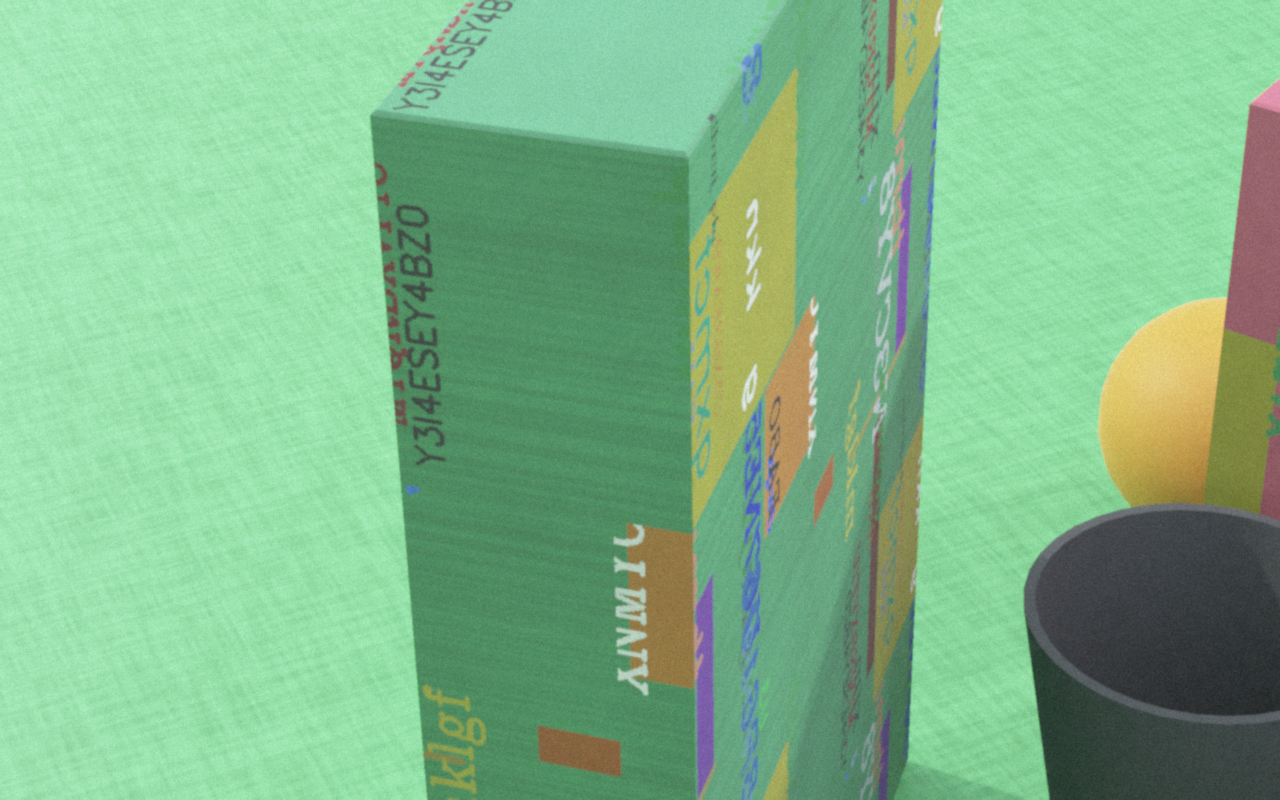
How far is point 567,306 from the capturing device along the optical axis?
454 mm

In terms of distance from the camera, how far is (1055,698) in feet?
2.176

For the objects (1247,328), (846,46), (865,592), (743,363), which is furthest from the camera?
(1247,328)

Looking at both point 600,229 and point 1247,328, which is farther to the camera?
point 1247,328

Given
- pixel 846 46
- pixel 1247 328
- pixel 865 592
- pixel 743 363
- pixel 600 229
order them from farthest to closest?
pixel 1247 328 → pixel 865 592 → pixel 846 46 → pixel 743 363 → pixel 600 229

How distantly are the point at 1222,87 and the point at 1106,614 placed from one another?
0.419 m

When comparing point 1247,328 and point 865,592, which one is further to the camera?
point 1247,328

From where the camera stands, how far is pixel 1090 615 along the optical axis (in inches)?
27.91

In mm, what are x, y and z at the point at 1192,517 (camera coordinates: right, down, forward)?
(143, 30, 705)

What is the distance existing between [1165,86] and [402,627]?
43.6 cm

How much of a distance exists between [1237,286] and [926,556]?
0.167 m

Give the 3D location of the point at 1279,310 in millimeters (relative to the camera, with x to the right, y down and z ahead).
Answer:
(160, -22, 685)

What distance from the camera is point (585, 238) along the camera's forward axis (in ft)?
1.461

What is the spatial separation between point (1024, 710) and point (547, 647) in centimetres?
29.8

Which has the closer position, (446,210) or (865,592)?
(446,210)

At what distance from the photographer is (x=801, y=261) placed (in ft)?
1.710

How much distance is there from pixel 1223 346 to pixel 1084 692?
0.354 feet

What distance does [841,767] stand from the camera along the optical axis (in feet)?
2.128

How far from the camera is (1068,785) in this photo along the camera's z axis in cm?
67.9

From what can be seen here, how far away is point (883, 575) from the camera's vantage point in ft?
2.177

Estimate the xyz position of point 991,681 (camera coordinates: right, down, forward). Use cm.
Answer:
(10.0, 8.0, 77.5)

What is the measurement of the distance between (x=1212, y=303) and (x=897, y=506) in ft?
0.612

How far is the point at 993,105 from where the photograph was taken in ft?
3.500
